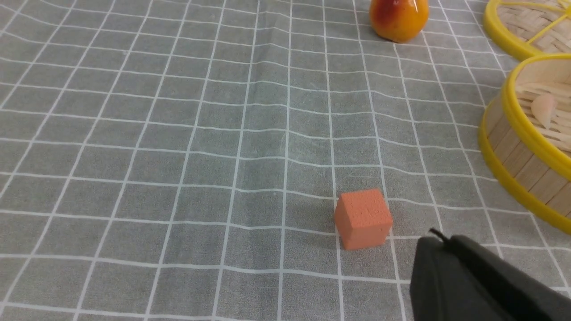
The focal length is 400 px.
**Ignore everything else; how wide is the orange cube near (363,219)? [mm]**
Around 48 millimetres

